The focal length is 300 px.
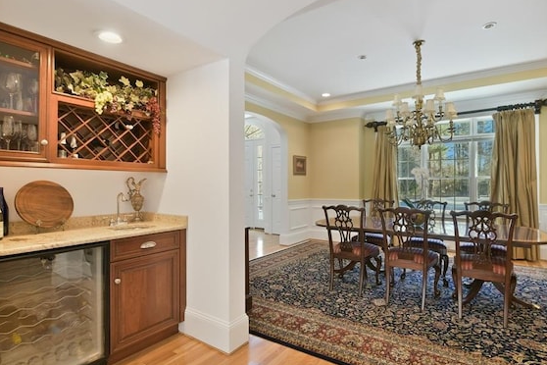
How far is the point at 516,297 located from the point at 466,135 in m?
3.21

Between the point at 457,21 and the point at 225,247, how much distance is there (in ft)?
10.2

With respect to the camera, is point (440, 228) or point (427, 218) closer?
point (427, 218)

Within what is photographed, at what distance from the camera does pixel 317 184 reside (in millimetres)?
6490

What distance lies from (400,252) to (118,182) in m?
2.81

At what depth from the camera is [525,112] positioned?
4.44m

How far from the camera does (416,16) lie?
2.80 metres

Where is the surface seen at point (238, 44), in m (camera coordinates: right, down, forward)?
(-0.26, -1.05, 2.28)

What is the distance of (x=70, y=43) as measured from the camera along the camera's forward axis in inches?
82.7

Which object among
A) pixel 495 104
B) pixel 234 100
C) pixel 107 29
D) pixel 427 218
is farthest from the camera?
pixel 495 104

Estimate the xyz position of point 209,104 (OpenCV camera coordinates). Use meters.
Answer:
(-0.51, -0.62, 2.39)

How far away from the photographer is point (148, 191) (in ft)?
9.33

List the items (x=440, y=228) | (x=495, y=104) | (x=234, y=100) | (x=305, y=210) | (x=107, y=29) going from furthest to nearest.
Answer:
1. (x=305, y=210)
2. (x=495, y=104)
3. (x=440, y=228)
4. (x=234, y=100)
5. (x=107, y=29)

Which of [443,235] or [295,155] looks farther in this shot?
[295,155]

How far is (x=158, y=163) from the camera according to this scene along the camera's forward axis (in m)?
2.65

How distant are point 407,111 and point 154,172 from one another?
114 inches

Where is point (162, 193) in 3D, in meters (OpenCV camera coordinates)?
(-1.00, 0.10, 2.73)

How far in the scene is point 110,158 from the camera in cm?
248

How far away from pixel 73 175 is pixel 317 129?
4897mm

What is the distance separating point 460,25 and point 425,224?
208 centimetres

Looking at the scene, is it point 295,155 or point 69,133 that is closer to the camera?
point 69,133

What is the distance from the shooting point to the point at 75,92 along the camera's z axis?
2.20 metres

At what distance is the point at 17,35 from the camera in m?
1.92
